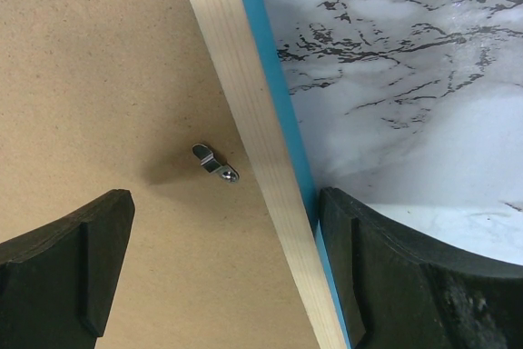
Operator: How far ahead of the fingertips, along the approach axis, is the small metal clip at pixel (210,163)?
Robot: It's 0.009 metres.
